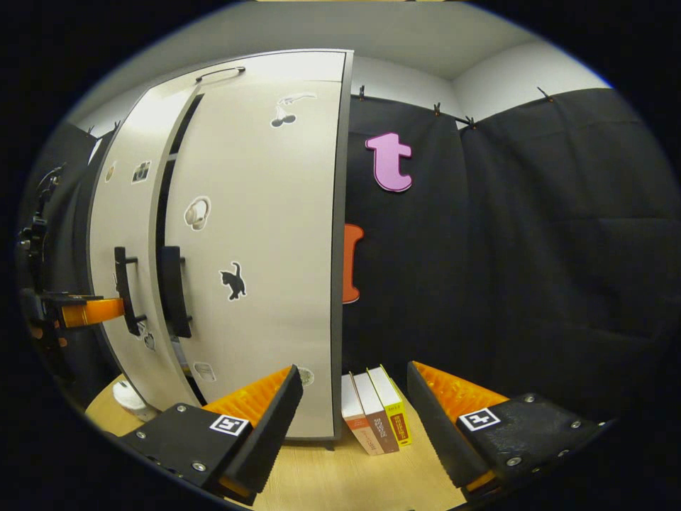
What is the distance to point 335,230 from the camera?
28.7 centimetres

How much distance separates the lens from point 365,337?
2.570 feet

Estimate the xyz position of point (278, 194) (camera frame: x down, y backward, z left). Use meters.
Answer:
(-0.090, -0.274, 0.081)

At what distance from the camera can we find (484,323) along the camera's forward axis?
0.738 meters

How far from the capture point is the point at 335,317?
0.298 m

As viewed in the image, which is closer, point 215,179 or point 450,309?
point 215,179

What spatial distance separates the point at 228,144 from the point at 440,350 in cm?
102.2

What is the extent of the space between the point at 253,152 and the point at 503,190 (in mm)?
886

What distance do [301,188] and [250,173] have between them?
77mm

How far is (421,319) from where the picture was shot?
793 mm

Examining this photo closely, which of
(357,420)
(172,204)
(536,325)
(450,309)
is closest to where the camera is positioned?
(172,204)

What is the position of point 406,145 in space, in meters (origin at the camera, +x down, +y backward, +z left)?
(-0.504, -0.776, -0.260)

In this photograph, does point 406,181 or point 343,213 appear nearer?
point 343,213

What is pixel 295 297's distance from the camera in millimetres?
289

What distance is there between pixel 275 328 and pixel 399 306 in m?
0.592

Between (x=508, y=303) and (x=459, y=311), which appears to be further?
(x=459, y=311)

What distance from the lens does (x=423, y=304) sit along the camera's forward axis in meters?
0.791

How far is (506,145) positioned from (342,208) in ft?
2.970

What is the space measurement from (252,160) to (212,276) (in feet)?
0.612

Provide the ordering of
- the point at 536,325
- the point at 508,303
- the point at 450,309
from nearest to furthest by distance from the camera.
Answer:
the point at 536,325, the point at 508,303, the point at 450,309

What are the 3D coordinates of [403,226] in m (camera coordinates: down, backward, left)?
(-0.120, -0.775, -0.226)

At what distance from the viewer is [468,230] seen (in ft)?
2.618

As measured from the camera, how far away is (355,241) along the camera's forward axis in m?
0.764
